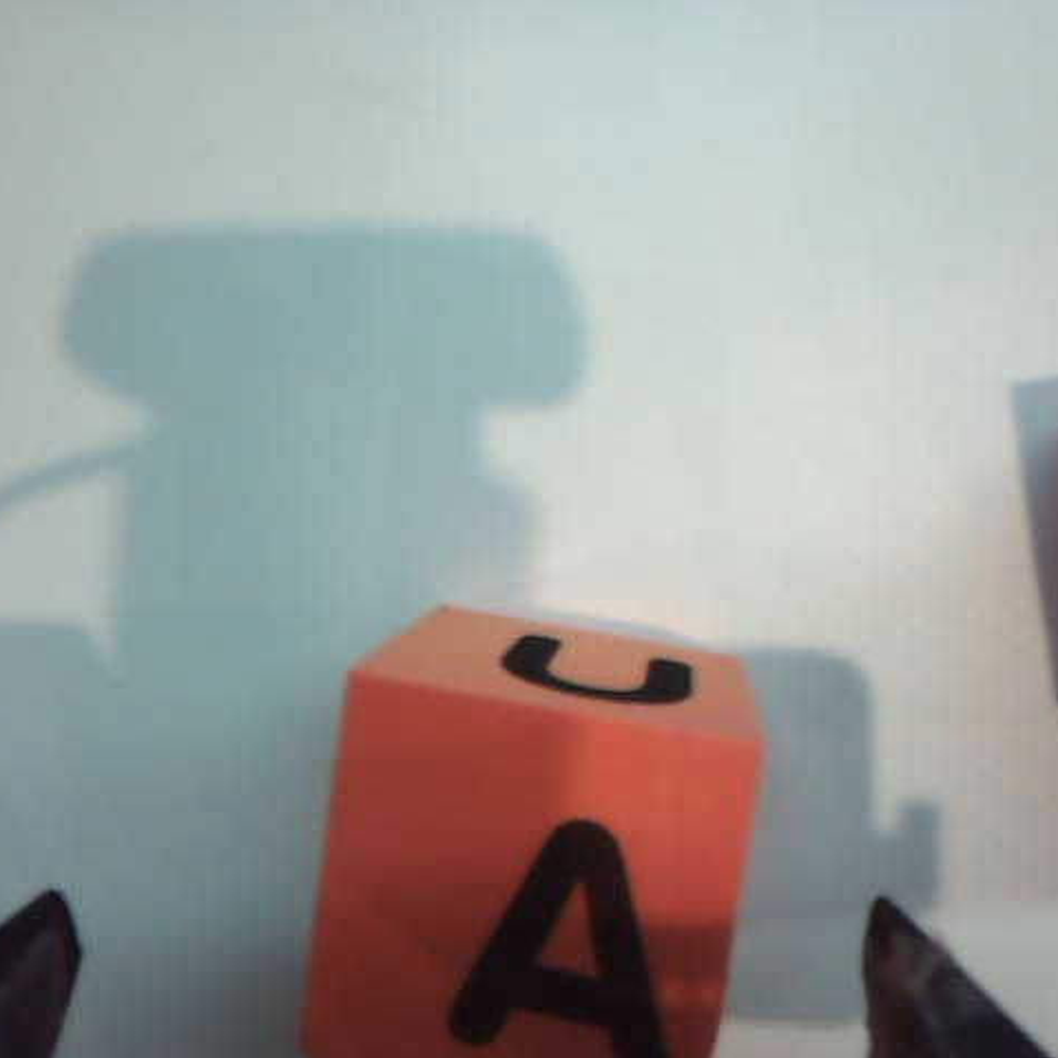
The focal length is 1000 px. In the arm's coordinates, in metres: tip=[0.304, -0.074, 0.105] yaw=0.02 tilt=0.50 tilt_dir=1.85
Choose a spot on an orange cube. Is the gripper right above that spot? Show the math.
Orange cube: at (538, 828)
Going straight down, the gripper lands at: (515, 839)
Gap right in the picture ≈ 0.003 m
Gap up in the picture ≈ 0.002 m
Picture right, in the arm's axes = (cos(yaw), sin(yaw)) = (cos(0.02), sin(0.02)) = (1.000, 0.020)
Picture up, in the arm's axes = (-sin(yaw), cos(yaw)) = (-0.020, 1.000)
Move = gap right * picture right + gap up * picture up = 0.003 * (1.000, 0.020) + 0.002 * (-0.020, 1.000) = (0.003, 0.002) m
New position = tip + move = (0.304, -0.074) + (0.003, 0.002) = (0.307, -0.072) m
Distance to move = sqrt(0.003^2 + 0.002^2) = 0.004 m
Lined up (within 0.02 m)? 0.004 < 0.02, so yes
